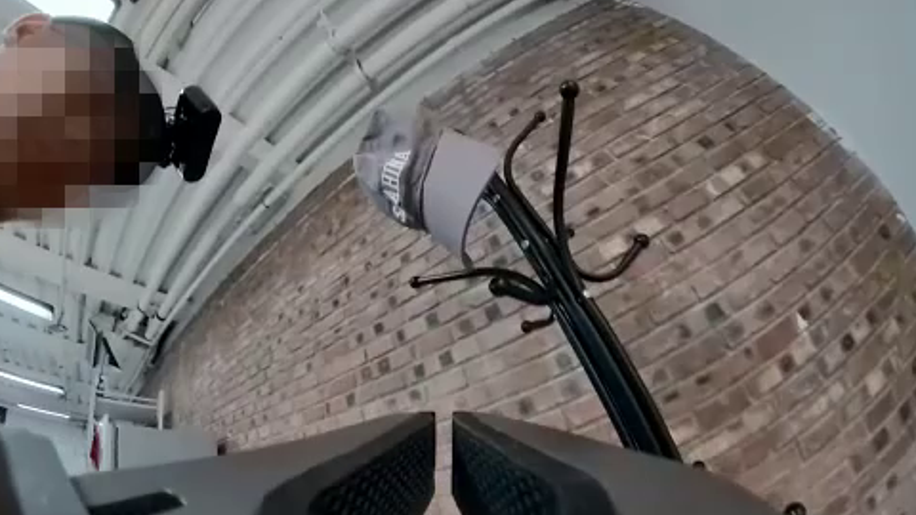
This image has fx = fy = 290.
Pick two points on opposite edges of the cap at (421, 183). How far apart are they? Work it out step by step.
Real size ≈ 12.2 cm
Opposite edges: (401, 222), (451, 130)
Apparent size = √((451 - 401)² + (222 - 130)²) = 105 px
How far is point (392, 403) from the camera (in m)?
0.781
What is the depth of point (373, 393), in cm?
82.3
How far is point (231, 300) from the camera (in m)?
1.553
